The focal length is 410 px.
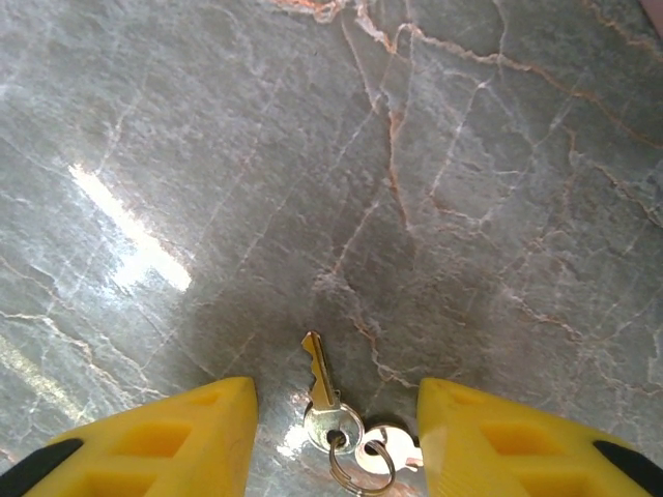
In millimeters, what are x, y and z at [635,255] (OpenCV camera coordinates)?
(64, 2, 85)

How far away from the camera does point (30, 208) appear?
8.1 centimetres

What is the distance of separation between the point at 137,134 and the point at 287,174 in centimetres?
3.0

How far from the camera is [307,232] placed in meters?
0.083

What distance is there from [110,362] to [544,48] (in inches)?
4.35

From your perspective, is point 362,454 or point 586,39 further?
point 362,454

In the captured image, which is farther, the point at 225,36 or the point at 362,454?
the point at 362,454

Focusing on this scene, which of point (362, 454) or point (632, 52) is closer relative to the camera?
point (632, 52)

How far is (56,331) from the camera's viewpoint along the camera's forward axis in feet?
0.288

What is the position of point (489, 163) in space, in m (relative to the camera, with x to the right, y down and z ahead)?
(0.031, -0.016, 0.080)

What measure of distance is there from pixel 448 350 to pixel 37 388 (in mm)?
93

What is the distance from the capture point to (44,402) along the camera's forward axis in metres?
0.092

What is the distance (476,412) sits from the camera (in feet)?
0.241

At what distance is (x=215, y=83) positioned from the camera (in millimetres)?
76

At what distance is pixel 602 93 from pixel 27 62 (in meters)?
0.109

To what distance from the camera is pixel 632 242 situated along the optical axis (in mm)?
85

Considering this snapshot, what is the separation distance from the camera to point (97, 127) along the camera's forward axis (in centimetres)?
7.7
